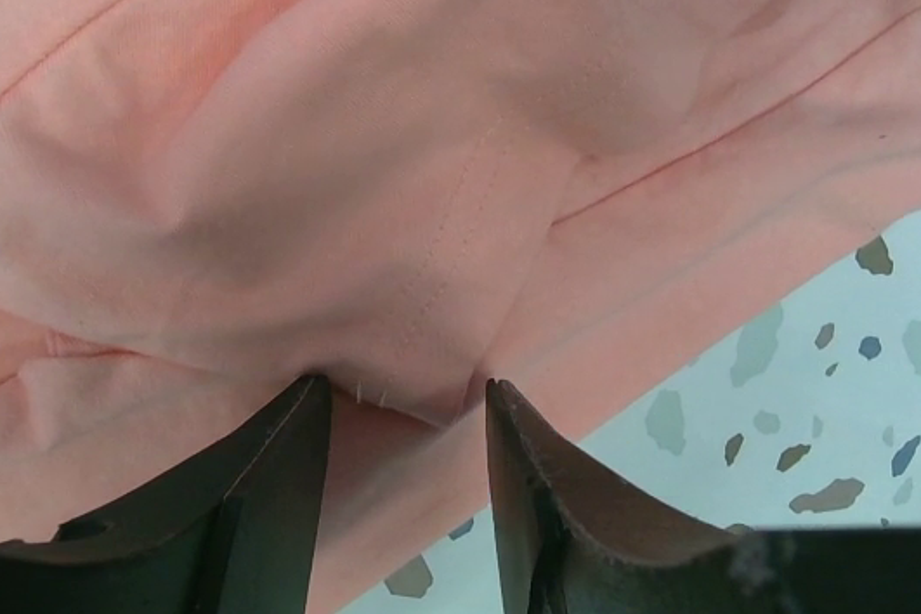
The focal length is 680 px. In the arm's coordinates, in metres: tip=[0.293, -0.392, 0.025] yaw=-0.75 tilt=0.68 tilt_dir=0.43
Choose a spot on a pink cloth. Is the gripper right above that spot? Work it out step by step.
Pink cloth: at (415, 127)
Spot straight below the gripper: (402, 387)
Offset right in the picture ~ 0.001 m
Offset up in the picture ~ 0.057 m
Picture right, in the arm's axes = (cos(yaw), sin(yaw)) = (cos(-0.75), sin(-0.75)) = (0.732, -0.682)
Picture up, in the arm's axes = (-sin(yaw), cos(yaw)) = (0.682, 0.732)
Move = offset right * picture right + offset up * picture up = 0.001 * (0.732, -0.682) + 0.057 * (0.682, 0.732) = (0.040, 0.041) m
Target = tip + move = (0.293, -0.392) + (0.040, 0.041) = (0.333, -0.351) m
Length of the move = sqrt(0.040**2 + 0.041**2) = 0.057 m
Lined up (within 0.02 m)? 0.057 >= 0.02, so no
